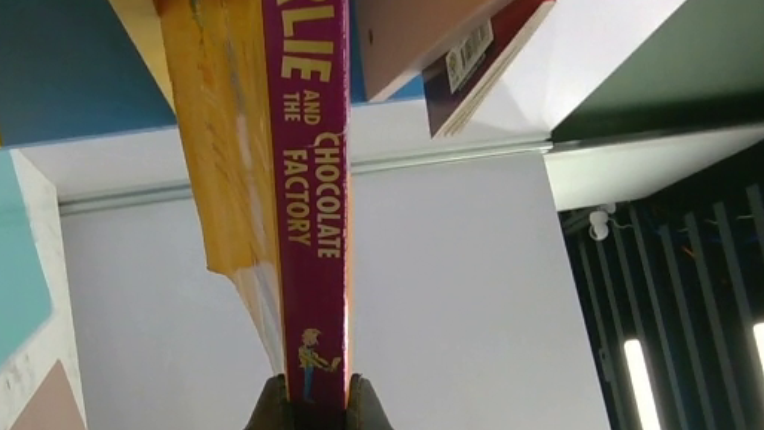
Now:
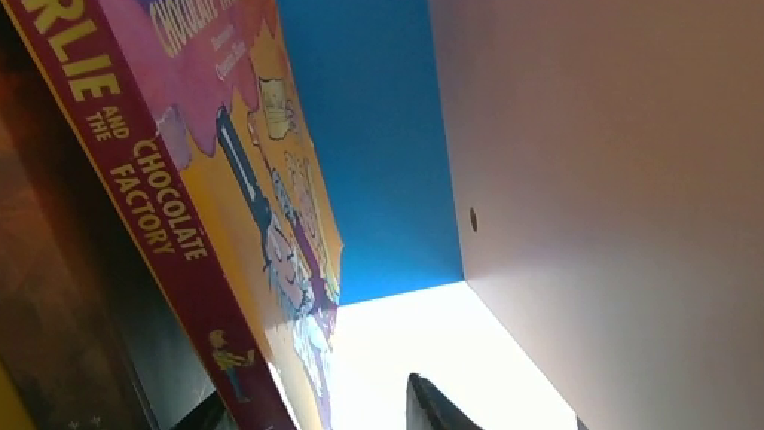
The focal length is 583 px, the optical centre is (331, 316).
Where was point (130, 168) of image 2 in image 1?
moved
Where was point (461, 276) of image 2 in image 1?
[362, 97]
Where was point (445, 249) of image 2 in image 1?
[351, 76]
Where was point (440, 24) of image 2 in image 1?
out of view
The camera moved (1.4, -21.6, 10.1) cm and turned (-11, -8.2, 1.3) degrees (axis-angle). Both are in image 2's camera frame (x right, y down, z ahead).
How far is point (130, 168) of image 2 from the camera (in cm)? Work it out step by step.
In image 1: it moved, so can't triangulate
Depth ≈ 7.8 cm
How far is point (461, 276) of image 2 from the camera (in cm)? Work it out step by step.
In image 1: (362, 97)
Lens distortion: small
Without the rotation = (362, 97) rotated by (11, 8.2, -1.3) degrees = (448, -50)
Shift in y = -50 − 276 = -326 px
Pixels from centre = -50 − 316 = -366 px
Depth = (focal length × move down − pixels from centre × move ahead) ÷ shift = (583 × (-21.6) − (-366) × 10.1) ÷ (-326) = (-12592.8 − (-3696.6)) ÷ (-326) = -8896.2 ÷ (-326) = 27.3 cm
